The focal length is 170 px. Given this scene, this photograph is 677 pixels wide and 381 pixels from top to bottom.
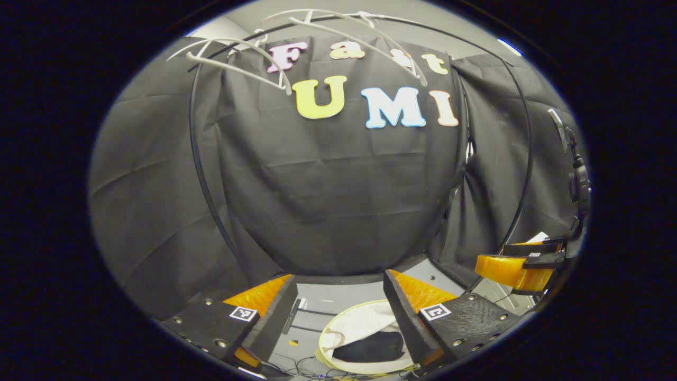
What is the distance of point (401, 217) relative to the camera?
61.3 cm

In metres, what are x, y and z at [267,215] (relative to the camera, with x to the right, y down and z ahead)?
(-0.269, 0.101, 0.606)

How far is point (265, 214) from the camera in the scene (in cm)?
60.5

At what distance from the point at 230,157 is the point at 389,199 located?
24.18 inches

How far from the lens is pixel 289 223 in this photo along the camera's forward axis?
0.618m

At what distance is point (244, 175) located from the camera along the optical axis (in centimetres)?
56.0

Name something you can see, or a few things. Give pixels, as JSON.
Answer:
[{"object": "thin black rail", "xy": [203, 180]}]

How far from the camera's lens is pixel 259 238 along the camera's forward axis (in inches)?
25.46

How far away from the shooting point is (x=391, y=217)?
2.009 ft

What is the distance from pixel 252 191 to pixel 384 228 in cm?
53.0

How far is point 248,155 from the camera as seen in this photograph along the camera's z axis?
545 mm

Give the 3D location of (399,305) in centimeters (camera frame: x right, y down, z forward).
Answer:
(4.0, 8.3, 8.2)

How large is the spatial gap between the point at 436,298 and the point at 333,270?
2.371 feet

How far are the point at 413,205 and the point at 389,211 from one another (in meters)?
0.100

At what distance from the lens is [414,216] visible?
2.003ft
